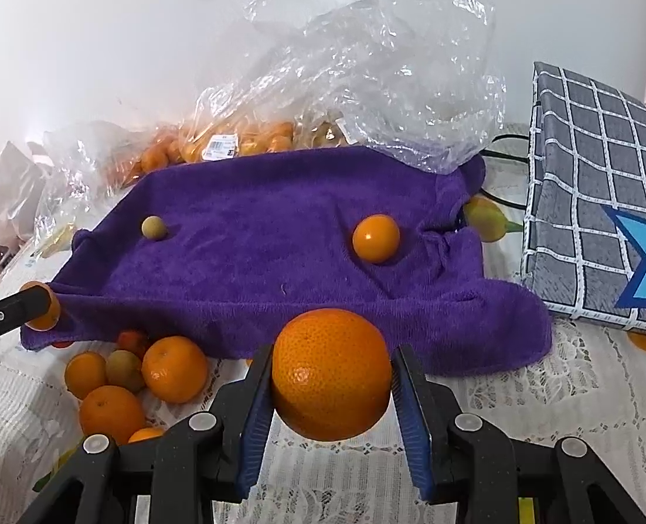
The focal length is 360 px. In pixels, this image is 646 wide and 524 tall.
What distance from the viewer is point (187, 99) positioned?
49.8cm

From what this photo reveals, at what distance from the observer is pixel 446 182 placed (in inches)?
10.25

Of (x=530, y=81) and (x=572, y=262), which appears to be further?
(x=530, y=81)

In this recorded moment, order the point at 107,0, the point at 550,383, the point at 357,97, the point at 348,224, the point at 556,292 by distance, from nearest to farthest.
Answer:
the point at 550,383 < the point at 556,292 < the point at 348,224 < the point at 357,97 < the point at 107,0

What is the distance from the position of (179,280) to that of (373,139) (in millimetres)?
211

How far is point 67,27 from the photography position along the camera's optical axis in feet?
1.345

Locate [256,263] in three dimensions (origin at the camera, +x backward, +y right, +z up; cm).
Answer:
(-27.2, -5.0, -0.1)

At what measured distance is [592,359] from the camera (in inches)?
6.27

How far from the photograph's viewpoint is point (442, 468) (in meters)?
0.063

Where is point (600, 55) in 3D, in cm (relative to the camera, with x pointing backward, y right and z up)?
(-33.5, 39.3, 29.7)

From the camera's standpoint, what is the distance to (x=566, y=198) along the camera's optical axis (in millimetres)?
238

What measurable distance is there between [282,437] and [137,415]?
83 millimetres

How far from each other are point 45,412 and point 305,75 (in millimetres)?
446

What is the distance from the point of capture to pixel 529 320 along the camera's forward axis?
0.551 feet

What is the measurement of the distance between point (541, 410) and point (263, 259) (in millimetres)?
215

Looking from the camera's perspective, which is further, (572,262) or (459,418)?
(572,262)

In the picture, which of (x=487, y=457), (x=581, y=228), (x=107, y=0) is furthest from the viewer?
(x=107, y=0)

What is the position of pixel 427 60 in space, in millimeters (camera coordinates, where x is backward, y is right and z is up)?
(-291, 96, 190)

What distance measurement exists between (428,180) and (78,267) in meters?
0.321

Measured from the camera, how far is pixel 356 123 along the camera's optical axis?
32.8 cm

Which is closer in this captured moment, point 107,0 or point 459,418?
point 459,418

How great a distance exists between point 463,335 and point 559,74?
34.7 centimetres

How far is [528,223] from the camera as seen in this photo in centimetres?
23.5
